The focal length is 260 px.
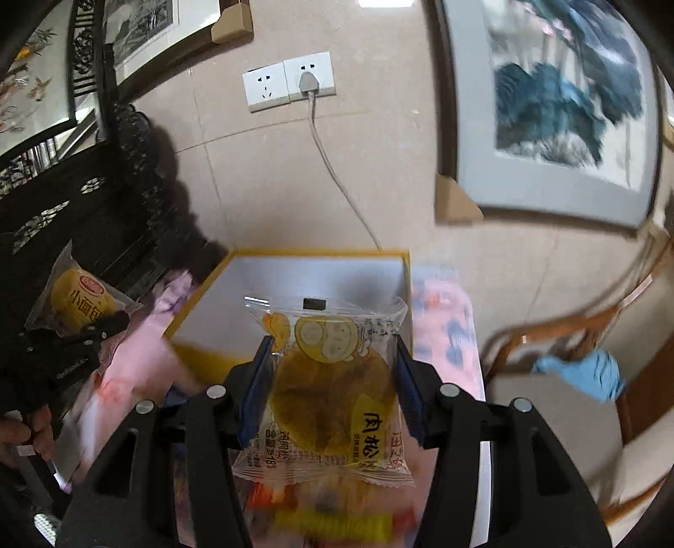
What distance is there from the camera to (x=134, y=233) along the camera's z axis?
49.2 cm

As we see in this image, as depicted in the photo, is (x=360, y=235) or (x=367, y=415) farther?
(x=360, y=235)

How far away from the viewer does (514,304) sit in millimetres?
567

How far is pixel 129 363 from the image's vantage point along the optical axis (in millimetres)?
394

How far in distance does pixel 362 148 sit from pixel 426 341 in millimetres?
350

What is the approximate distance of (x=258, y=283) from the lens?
0.497m

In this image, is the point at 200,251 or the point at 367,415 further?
the point at 200,251

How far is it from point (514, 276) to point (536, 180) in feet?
0.832

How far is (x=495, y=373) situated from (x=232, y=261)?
0.700 meters

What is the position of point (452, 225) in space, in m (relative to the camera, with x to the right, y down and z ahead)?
(0.239, -0.102, 0.482)

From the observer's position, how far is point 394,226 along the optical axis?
1.676 ft

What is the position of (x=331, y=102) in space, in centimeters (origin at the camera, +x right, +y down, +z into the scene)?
(-0.6, -30.2, 37.9)

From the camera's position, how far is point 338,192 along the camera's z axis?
0.485 metres

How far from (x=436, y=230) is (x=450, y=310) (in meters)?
0.168

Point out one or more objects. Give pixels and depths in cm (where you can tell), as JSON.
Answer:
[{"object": "yellow box", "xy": [303, 278], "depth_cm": 46.3}, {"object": "pink floral tablecloth", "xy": [447, 321], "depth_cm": 41.5}, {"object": "blue cloth", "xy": [586, 375]}, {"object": "brown meat-floss cake", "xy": [333, 388], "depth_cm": 10.3}]

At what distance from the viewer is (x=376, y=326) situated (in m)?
0.117

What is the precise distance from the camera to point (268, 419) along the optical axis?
98 mm

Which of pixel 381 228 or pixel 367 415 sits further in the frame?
pixel 381 228
